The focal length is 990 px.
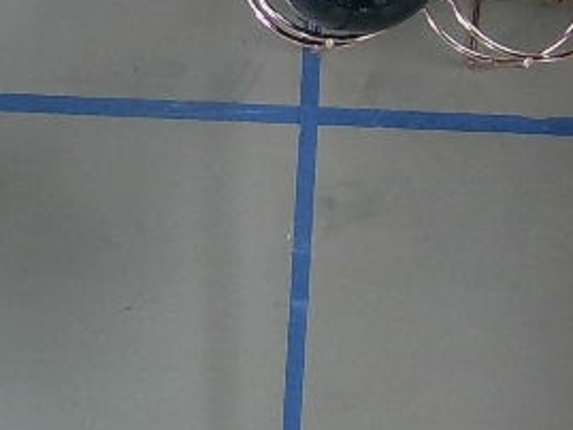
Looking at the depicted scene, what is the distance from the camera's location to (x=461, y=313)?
547 millimetres

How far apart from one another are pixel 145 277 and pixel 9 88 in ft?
0.410

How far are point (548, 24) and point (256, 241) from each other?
0.195 metres

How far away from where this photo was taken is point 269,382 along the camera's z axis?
0.546 meters

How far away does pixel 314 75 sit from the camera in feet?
1.734

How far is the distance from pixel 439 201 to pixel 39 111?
8.68 inches

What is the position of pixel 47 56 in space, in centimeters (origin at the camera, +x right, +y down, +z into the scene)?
(-12.7, -8.4, 51.9)

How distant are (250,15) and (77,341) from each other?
19.9 cm

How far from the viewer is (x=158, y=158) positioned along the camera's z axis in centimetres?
52.9

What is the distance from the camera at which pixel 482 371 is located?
0.552 meters

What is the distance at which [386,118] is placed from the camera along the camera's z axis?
533 millimetres

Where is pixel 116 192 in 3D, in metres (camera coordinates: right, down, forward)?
(-0.092, -0.012, 0.530)

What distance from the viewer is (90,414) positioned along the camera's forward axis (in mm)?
542

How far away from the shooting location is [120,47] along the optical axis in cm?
52.1

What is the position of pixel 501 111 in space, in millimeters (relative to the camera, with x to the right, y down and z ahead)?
(116, -56, 536)

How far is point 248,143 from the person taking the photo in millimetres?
531

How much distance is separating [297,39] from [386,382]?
198 mm

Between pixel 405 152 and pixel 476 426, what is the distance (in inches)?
6.15
